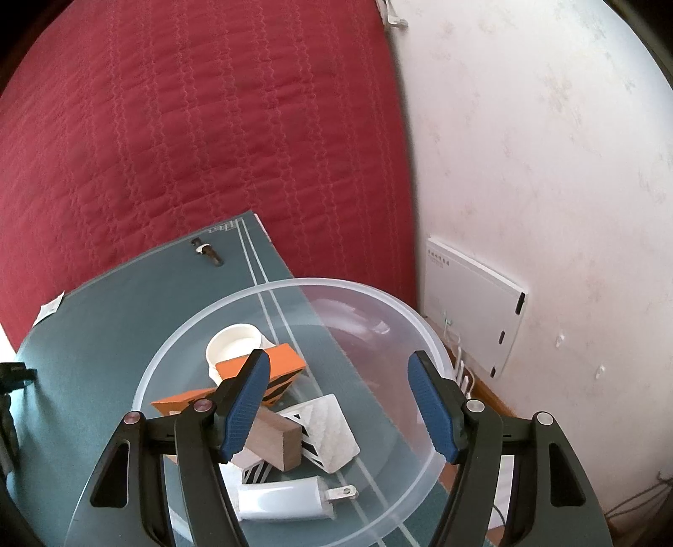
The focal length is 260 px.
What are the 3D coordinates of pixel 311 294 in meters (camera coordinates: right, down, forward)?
(-0.024, 0.008, 0.243)

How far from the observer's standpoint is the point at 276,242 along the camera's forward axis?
2.276 ft

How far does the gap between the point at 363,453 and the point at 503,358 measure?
71.8cm

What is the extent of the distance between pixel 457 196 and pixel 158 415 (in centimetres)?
77.6

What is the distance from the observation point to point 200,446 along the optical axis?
0.175ft

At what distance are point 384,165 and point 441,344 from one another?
0.689 metres

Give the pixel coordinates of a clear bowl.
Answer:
(404, 421)

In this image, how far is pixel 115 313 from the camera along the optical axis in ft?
1.030

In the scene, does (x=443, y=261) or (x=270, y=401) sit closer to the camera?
(x=270, y=401)

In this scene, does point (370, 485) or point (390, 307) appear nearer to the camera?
point (370, 485)

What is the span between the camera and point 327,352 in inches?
8.33

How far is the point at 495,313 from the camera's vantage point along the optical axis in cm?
63.5

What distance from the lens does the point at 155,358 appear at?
0.176 m

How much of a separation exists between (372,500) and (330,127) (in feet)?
2.419

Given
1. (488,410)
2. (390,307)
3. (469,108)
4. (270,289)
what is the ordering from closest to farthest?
1. (488,410)
2. (390,307)
3. (270,289)
4. (469,108)

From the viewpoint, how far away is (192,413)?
6.6 centimetres

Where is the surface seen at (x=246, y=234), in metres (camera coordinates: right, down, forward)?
(-0.176, -0.100, 0.479)

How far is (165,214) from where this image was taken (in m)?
0.538
